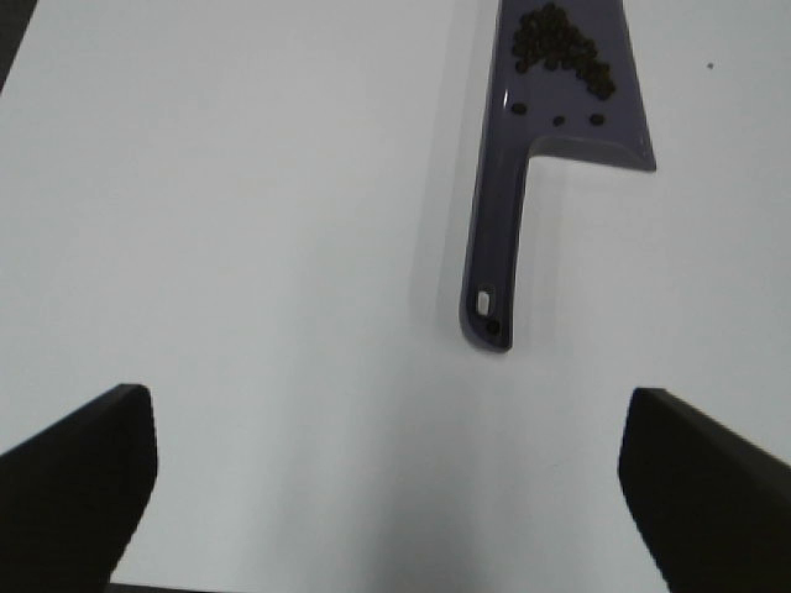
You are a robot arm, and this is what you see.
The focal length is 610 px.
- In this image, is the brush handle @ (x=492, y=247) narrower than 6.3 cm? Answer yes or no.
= yes
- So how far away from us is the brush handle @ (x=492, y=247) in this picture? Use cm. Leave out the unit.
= 36.9
